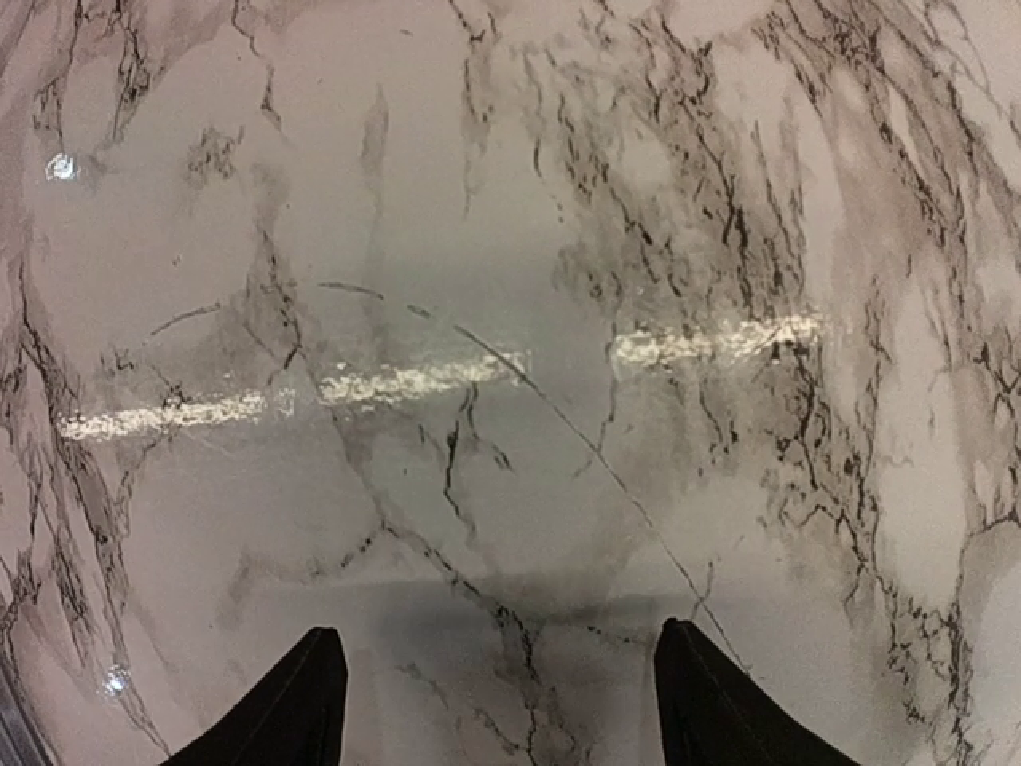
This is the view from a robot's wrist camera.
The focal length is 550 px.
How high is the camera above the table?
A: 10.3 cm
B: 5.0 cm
A
